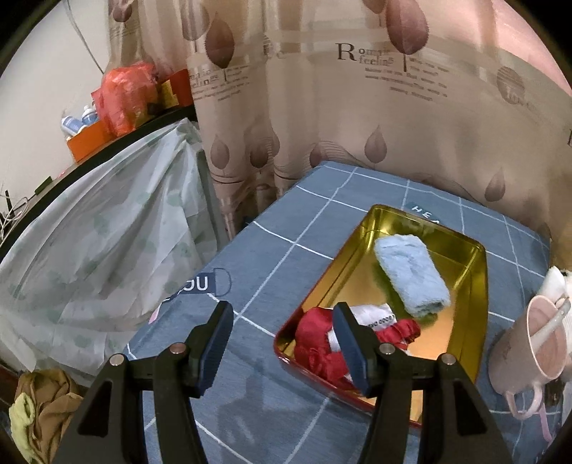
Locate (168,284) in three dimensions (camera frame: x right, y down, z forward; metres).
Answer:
(-0.345, 0.117, 0.600)

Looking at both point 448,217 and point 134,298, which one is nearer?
point 448,217

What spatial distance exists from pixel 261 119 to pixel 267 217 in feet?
1.189

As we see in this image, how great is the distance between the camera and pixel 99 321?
46.8 cm

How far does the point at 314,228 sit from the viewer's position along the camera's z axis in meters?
0.327

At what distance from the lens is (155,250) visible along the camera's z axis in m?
0.576

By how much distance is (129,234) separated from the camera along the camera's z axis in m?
0.507

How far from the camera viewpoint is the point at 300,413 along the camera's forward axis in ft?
0.495

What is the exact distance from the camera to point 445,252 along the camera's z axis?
0.813 ft

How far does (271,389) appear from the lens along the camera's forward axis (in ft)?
0.562

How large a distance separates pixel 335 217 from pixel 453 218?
9.01 inches

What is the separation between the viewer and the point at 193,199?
2.002 feet

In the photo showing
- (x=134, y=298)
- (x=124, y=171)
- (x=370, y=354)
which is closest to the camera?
(x=370, y=354)

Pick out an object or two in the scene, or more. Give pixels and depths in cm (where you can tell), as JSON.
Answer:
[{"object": "translucent white sheet", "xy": [96, 232], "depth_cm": 42.2}, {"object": "red plastic bag", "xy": [123, 95], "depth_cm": 38.0}, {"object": "blue cloth", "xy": [286, 228], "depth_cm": 32.7}, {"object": "orange box", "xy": [85, 141]}]

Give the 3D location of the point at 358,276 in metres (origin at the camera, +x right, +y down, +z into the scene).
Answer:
(0.093, 0.037, 0.253)

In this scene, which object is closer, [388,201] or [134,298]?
[388,201]

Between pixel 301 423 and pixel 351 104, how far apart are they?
0.529 m

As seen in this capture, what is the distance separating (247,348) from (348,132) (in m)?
0.465
